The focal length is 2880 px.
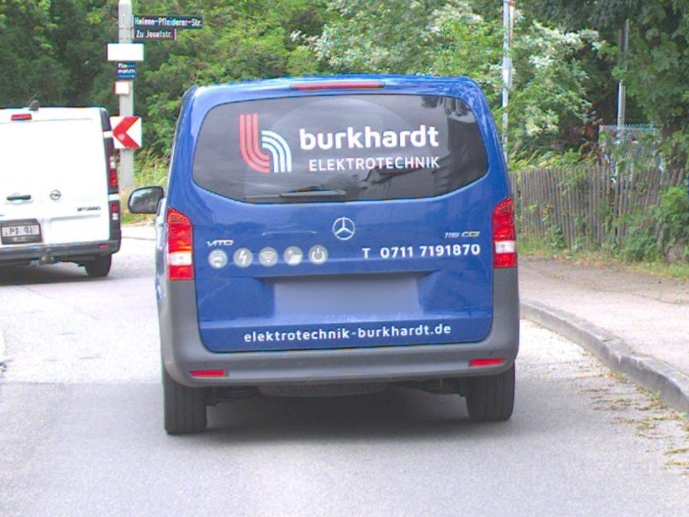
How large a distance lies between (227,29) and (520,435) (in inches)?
1572

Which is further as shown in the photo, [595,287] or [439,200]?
[595,287]

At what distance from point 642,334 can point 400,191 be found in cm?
513

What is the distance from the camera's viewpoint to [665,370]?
16926mm

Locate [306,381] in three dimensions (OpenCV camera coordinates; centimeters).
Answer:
(-19, 59, 1404)

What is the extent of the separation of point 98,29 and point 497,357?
4172 cm

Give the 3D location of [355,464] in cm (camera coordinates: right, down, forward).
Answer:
(5, 98, 1383)

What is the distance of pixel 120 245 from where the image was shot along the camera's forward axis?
3181 centimetres

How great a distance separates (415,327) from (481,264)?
0.45 m

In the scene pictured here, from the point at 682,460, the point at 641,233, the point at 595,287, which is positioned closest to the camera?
the point at 682,460

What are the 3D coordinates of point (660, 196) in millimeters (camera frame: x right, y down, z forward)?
(3182, -625, 28973)

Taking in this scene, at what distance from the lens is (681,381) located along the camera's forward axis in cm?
1620

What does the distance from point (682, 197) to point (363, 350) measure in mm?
14768

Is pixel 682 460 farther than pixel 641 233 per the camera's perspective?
No

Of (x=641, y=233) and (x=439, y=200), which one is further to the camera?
(x=641, y=233)

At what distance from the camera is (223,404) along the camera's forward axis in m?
14.7

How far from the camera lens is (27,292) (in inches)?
1122

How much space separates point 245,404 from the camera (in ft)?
49.1

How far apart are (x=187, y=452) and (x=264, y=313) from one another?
0.83m

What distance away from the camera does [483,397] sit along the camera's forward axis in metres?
15.0

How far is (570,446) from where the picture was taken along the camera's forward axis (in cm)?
1408

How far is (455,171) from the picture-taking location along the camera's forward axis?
46.2 feet

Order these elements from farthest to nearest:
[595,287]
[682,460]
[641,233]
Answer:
[641,233] → [595,287] → [682,460]
